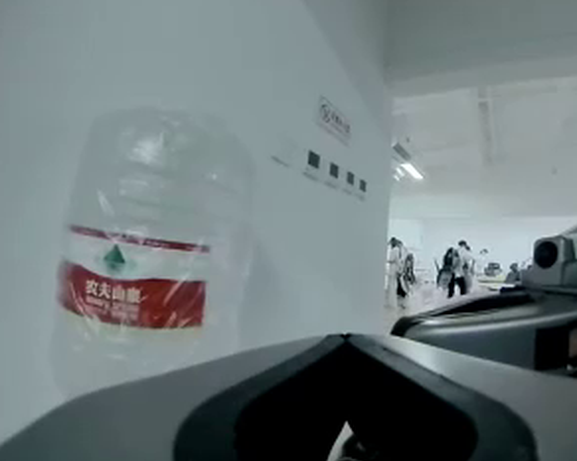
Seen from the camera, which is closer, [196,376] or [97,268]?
[196,376]

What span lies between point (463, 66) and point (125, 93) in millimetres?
1472

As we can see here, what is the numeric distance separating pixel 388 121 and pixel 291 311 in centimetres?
104.2

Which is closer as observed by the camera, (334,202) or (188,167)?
(188,167)

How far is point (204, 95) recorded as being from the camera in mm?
613

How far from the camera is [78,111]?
16.54 inches

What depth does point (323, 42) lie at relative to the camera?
3.032 ft

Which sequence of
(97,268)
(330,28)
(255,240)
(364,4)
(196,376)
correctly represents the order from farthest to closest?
(364,4), (330,28), (255,240), (97,268), (196,376)

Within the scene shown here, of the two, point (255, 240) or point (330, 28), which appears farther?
point (330, 28)

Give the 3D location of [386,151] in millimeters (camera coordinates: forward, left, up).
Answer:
(1368, -474, 388)

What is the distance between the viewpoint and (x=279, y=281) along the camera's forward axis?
0.864 metres

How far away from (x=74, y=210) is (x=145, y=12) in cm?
40.6

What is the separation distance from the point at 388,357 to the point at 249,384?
0.138ft

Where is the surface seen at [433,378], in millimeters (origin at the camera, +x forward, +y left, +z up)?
(70, -37, -41)

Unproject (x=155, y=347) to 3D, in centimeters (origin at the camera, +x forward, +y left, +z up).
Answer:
(33.2, 15.4, -13.3)

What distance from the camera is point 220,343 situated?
38.9cm

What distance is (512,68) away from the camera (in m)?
1.036

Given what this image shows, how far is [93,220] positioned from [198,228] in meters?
0.120

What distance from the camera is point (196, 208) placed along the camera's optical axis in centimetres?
35.6

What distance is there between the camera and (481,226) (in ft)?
15.391

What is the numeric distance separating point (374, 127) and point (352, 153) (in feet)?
0.821

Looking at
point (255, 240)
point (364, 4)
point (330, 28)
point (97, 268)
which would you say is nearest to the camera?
point (97, 268)

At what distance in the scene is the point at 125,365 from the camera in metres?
0.319
